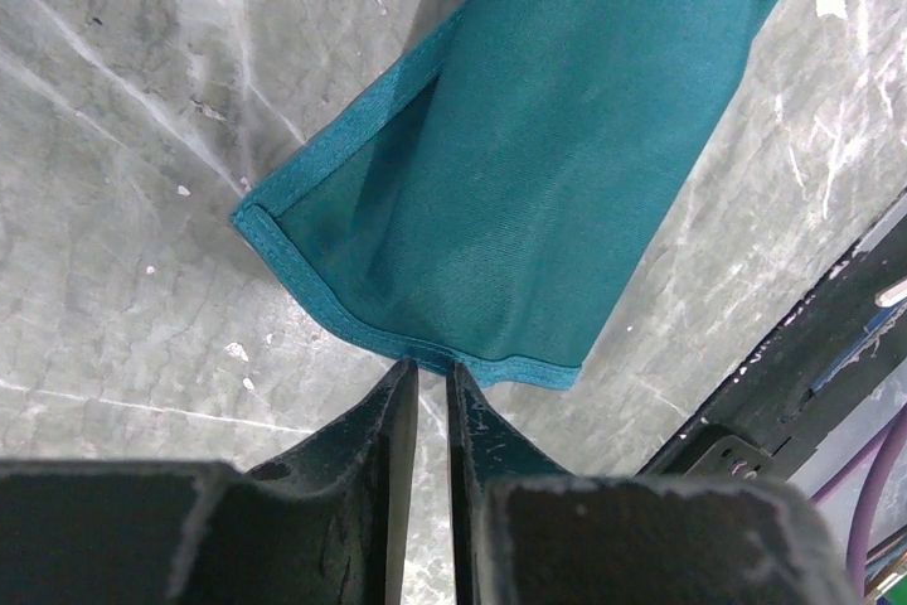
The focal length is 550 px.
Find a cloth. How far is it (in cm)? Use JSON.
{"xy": [452, 223], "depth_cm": 13.2}
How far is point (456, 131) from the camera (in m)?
0.13
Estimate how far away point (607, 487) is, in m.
0.03
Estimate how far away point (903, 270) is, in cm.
26.8
